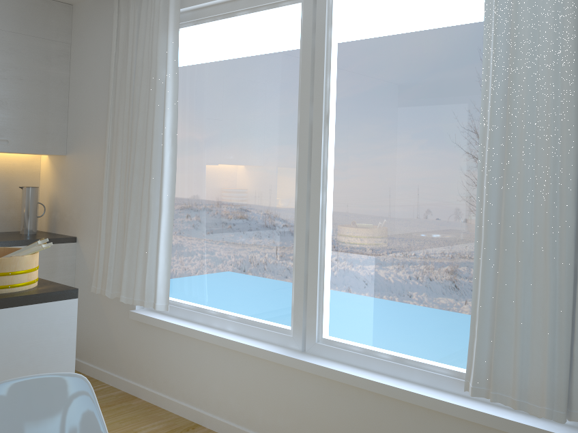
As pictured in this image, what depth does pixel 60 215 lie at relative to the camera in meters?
4.62

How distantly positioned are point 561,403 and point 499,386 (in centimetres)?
22

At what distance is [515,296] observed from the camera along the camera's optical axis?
2.27 m

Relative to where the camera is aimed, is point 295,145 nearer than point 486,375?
No

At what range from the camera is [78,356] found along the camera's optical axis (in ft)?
14.6

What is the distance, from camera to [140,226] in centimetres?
380

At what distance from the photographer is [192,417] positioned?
3636 mm

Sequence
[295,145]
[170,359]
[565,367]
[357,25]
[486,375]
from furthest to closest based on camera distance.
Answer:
[170,359], [295,145], [357,25], [486,375], [565,367]

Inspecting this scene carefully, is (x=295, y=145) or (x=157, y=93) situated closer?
(x=295, y=145)

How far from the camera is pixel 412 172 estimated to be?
2751mm

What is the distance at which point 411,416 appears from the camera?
2697mm

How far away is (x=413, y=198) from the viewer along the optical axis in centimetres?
275

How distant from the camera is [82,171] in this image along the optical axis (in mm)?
4416

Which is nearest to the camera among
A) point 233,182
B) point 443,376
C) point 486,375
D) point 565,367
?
point 565,367

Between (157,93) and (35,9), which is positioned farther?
(35,9)

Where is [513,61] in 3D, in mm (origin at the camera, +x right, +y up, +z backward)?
(854, 590, -2251)

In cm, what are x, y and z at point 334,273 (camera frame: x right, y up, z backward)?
(23, -28, -306)

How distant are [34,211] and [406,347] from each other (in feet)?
10.1

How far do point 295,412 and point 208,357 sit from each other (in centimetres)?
67

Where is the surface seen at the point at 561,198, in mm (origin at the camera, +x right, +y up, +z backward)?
(970, 64, -2149)

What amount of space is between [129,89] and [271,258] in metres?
1.53

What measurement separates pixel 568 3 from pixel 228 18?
198cm

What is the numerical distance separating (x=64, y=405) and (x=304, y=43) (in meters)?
2.13
